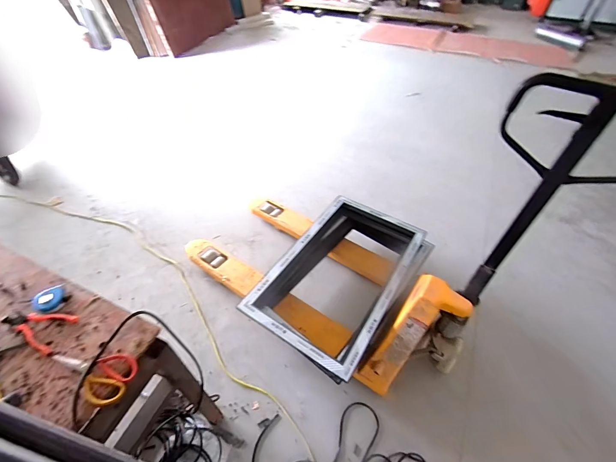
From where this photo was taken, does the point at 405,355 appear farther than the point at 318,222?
No

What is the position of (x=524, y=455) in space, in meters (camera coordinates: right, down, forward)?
(1.034, 1.070, 1.429)

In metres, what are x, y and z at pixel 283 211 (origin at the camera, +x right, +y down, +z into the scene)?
(-0.165, -0.133, 2.037)

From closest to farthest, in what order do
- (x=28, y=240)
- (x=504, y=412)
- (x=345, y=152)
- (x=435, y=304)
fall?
(x=435, y=304)
(x=504, y=412)
(x=28, y=240)
(x=345, y=152)

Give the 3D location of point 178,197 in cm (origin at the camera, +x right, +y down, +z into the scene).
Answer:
(-96.1, -25.0, 222.8)

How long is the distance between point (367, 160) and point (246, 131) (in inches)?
42.86

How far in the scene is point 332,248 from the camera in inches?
72.28

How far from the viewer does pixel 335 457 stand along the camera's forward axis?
1182 millimetres

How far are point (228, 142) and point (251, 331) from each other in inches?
67.80

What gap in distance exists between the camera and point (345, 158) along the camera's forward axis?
2441 millimetres

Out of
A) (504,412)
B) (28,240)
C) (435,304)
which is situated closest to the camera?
(435,304)

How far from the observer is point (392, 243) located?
1737 millimetres

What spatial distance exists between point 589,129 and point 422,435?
1197 millimetres

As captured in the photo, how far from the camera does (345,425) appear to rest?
1252 millimetres

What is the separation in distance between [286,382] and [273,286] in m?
0.437

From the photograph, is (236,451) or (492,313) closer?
(236,451)

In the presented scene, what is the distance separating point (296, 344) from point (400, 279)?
56.4cm

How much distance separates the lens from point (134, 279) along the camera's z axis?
174.1cm

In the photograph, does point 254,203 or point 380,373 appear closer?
point 380,373

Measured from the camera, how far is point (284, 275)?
57.15 inches

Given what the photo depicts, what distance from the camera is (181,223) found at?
207.1 centimetres

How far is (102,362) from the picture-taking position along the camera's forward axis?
27.79 inches

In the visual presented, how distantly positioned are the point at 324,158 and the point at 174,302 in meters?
1.483
